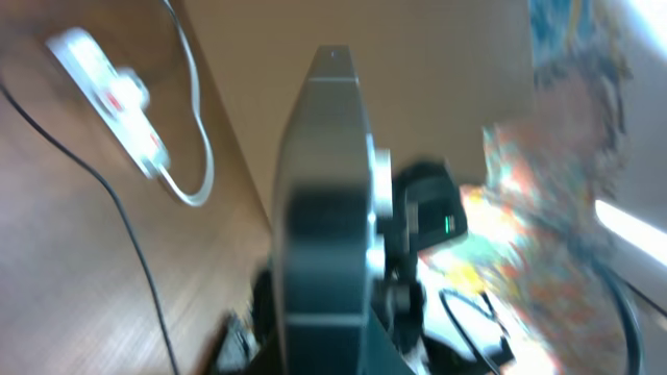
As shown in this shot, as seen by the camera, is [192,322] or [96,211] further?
[192,322]

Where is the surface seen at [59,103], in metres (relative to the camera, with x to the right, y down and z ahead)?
(-0.331, -0.103, 0.403)

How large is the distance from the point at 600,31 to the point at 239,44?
2456 millimetres

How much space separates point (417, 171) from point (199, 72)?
72.1cm

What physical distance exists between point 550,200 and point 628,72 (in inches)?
38.64

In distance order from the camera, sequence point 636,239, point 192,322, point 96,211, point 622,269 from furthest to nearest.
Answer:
point 622,269 → point 636,239 → point 192,322 → point 96,211

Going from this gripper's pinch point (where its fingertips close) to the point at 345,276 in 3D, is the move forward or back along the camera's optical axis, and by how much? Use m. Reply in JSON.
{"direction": "back", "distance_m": 0.041}

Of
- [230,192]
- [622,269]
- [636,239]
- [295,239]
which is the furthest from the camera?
[622,269]

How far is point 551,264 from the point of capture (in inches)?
105.72

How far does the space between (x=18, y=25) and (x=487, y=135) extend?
0.924m

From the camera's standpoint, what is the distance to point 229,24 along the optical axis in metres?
0.820

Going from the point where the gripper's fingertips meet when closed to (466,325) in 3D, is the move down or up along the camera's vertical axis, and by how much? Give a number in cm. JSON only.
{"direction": "down", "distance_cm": 11.4}

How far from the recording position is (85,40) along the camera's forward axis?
1.433 feet

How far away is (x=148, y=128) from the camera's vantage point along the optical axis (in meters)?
0.521

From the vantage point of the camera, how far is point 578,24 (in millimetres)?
2161

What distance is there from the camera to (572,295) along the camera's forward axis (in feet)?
9.036

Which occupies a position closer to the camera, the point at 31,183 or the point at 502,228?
the point at 31,183

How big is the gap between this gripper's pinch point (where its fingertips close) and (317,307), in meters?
0.041

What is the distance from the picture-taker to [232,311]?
2.236 ft

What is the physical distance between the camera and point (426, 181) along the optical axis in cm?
23.6

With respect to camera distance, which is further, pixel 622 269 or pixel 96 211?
pixel 622 269

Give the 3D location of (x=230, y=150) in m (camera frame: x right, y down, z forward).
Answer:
(-0.266, -0.099, 0.868)

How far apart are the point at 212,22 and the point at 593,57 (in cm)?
249.4

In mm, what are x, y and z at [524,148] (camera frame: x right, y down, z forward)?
(1392, -297, 2458)

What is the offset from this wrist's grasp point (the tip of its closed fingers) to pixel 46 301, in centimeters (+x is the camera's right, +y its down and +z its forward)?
(-28.6, 7.9, 23.9)

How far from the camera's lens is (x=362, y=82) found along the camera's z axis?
0.848 metres

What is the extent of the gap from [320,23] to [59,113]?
0.586 meters
